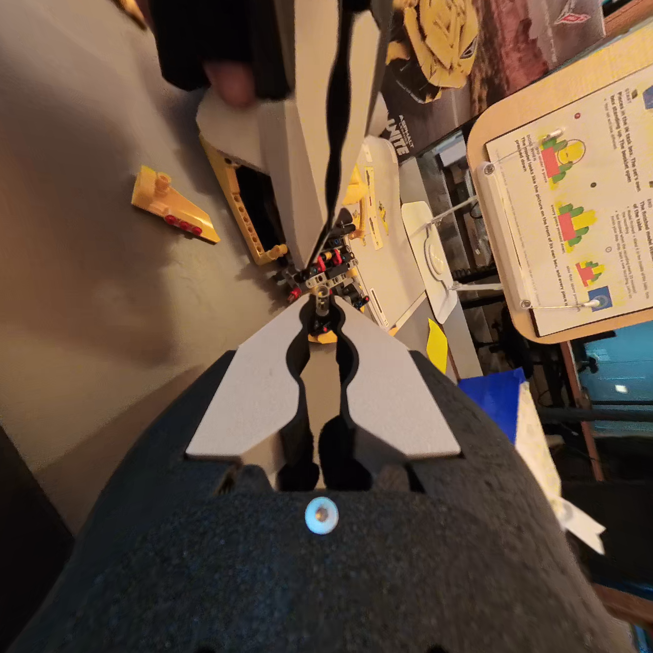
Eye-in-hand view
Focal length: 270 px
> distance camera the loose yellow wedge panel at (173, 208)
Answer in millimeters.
175 mm
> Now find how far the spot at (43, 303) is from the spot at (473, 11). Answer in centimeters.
53.9 cm
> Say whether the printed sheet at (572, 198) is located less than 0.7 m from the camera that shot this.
yes
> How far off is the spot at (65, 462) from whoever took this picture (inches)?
4.8 in
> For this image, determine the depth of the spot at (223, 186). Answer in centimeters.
20.6 cm
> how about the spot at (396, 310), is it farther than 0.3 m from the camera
yes
